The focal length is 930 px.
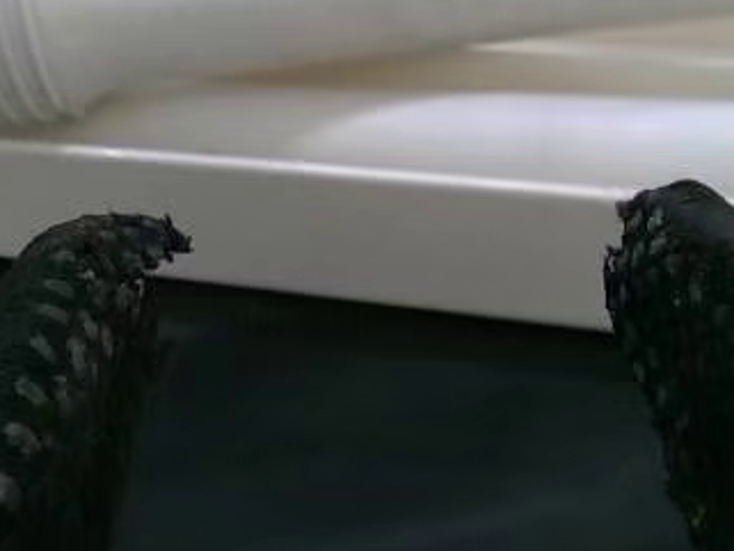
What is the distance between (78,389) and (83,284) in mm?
11

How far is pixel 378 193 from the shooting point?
16.5 cm

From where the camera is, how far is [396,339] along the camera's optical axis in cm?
18.0

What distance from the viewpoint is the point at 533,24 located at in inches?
7.11

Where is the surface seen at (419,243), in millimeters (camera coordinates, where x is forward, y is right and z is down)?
(171, 9, -6)

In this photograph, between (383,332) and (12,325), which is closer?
(12,325)

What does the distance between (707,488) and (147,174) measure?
0.123m

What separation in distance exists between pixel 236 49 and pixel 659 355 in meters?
0.116

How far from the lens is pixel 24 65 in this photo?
0.559ft

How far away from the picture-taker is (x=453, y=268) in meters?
0.173

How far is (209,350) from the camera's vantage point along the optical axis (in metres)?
0.180

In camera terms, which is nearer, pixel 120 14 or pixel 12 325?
pixel 12 325

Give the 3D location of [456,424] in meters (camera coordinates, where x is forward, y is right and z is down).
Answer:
(0.168, 0.016, 0.026)

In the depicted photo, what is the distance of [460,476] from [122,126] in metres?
0.097

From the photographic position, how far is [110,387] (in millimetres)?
76

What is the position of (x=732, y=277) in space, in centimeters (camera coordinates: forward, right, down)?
(7.8, 3.0, 0.0)

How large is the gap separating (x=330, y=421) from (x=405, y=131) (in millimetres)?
59

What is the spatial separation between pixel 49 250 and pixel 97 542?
2.6cm

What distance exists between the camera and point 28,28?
166mm

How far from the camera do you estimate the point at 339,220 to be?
0.560ft
